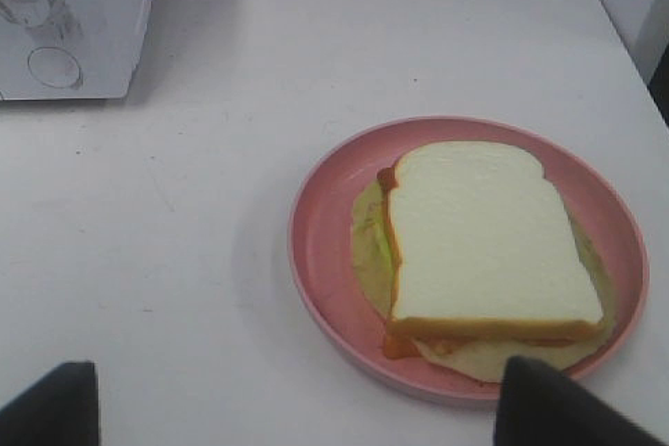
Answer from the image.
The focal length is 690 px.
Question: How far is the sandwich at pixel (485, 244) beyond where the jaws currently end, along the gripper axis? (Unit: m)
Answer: 0.240 metres

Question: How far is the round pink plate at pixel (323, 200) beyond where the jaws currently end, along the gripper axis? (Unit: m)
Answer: 0.316 metres

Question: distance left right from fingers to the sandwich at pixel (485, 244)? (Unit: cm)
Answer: right by 10.5 centimetres

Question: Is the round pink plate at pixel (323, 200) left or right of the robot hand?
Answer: right

